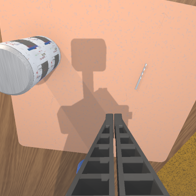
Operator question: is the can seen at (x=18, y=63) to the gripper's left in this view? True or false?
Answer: True.
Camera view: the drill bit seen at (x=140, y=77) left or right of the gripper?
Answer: Right, judging by the image.
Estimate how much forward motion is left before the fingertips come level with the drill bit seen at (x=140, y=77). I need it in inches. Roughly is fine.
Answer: 7 inches forward.
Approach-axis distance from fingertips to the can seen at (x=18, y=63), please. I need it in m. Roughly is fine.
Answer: Approximately 0.06 metres.
